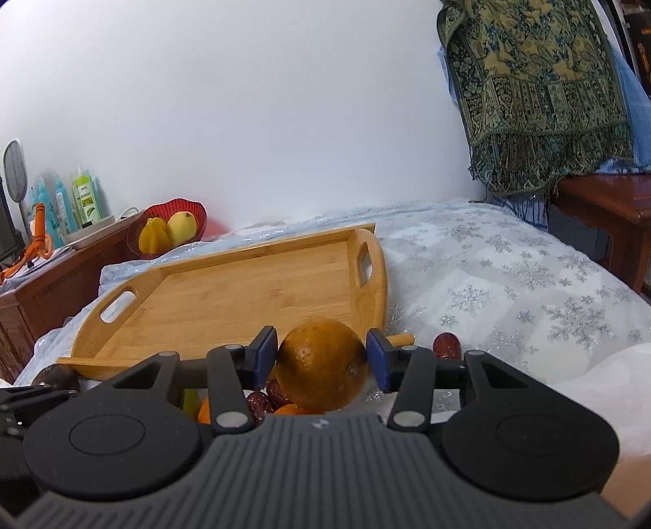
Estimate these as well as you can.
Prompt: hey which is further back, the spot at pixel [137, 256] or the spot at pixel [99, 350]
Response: the spot at pixel [137, 256]

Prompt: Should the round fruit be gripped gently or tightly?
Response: Gently

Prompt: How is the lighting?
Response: Bright and fairly even

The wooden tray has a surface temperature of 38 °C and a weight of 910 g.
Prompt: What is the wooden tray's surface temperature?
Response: The wooden tray's surface temperature is 38 °C.

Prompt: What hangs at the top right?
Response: It is a dark green patterned cloth with a fringe.

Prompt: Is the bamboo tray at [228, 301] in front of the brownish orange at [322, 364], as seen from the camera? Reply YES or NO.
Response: NO

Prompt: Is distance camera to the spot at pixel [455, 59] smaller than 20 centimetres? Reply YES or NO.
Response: NO

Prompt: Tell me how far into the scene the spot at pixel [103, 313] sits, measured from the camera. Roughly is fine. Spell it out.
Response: thirty-four centimetres

